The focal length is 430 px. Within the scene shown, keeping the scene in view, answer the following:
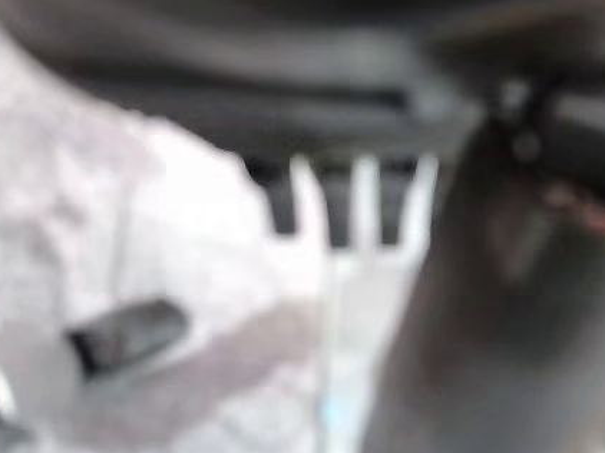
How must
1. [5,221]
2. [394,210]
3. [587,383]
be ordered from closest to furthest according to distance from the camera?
[587,383]
[394,210]
[5,221]

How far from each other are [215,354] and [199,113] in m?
0.48

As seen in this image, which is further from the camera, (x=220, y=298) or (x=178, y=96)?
(x=220, y=298)

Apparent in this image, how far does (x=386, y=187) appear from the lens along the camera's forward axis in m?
0.13

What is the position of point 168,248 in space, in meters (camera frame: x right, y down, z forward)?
(-0.153, 0.028, 0.538)

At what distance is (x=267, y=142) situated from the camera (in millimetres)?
77

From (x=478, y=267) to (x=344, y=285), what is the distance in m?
0.17

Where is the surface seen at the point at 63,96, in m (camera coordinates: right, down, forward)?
(-0.259, -0.139, 0.555)

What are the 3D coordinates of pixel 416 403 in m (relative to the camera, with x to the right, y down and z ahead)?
(0.020, 0.031, 0.071)

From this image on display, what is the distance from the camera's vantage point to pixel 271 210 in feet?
0.54

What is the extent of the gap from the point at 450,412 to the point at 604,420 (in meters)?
0.02

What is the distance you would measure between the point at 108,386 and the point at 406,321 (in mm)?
488

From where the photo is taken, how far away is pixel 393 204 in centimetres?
13.5

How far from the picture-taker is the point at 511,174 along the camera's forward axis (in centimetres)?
5.4

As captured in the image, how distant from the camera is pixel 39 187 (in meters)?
0.52

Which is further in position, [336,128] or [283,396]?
[283,396]

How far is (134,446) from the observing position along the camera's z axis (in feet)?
1.53

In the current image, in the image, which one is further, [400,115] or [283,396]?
[283,396]

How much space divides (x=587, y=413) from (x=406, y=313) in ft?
0.11

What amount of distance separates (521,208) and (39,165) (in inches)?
22.32

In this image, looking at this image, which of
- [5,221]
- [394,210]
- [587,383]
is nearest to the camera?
[587,383]

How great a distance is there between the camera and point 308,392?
52.4 centimetres

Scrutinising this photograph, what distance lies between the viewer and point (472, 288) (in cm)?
5.9
